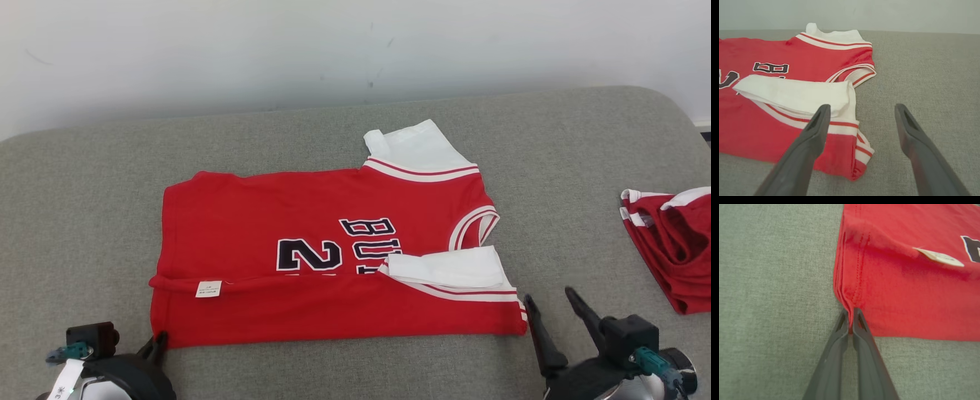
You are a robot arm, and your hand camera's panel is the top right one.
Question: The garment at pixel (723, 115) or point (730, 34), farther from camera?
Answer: point (730, 34)

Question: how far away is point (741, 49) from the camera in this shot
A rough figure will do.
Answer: ~322 mm

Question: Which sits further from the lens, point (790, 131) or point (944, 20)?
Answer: point (944, 20)

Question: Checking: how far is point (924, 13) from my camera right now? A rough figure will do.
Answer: ~481 mm

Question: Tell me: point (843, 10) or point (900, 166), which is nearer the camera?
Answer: point (900, 166)

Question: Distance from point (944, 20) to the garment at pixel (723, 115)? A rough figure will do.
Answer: ~599 mm

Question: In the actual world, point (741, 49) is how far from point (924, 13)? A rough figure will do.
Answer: ~502 mm

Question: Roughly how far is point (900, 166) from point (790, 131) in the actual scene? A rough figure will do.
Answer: ~122 mm

